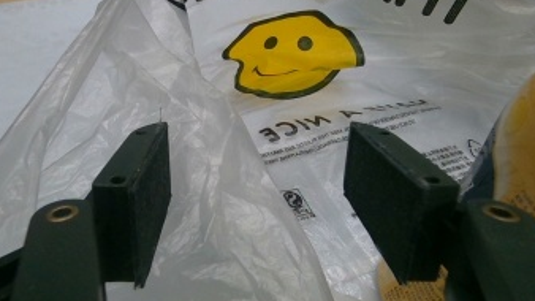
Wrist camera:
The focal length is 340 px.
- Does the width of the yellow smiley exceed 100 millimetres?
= no
